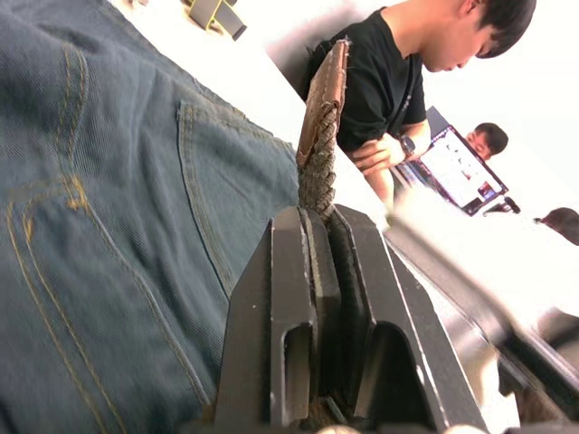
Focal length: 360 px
Q1. Identify whichever of the braided belt seen at 318,154 and the surface at 73,226 lies farther from the camera.
A1. I think the surface at 73,226.

Q2. Which of the surface at 87,58 and the surface at 218,216 is at the front, depth-wise?
A2. The surface at 87,58 is in front.

Q3. Tell me the distance from the camera to the surface at 388,144. [m]
A3. Estimated at 0.865 meters.

Q4. How far apart, point to point, are the surface at 73,226 and the braided belt seen at 318,154 in m?
A4. 0.127 meters

Q5. What's the camera's distance to the surface at 44,402 in m?
A5. 0.120 meters.

Q6. Camera-to-surface at 185,116 range in m?
A6. Looks like 0.260 meters.

Q7. Please compute the straight-line distance between the surface at 336,214 and the surface at 87,58. [m]
A7. I get 0.174 meters.

Q8. How far is the surface at 336,214 from where the picture was taken in m?
A8. 0.082 meters, roughly.

